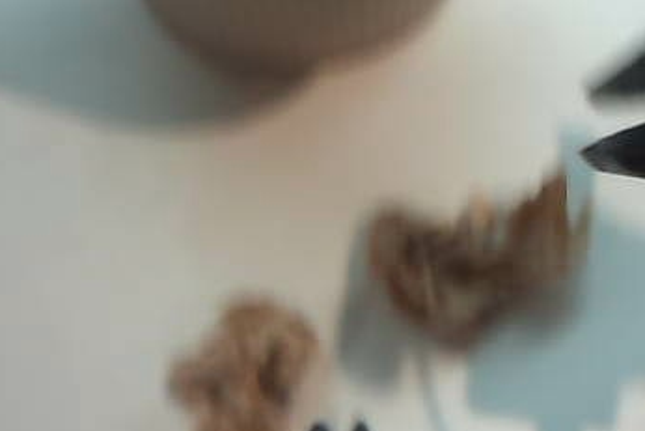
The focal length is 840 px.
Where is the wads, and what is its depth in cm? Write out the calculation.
Pixel: (245, 374)
Edges: (172, 367), (296, 405)
Span in the image = √((296 − 172)² + (405 − 367)²) = 130 px
Actual span ≈ 5.4 cm
Distance = focal length × actual span / span in the image = 840 × 5.4 / 130 = 34.9 cm
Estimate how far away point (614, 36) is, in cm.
47.3
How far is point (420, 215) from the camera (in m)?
0.411
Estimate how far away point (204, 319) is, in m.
0.381
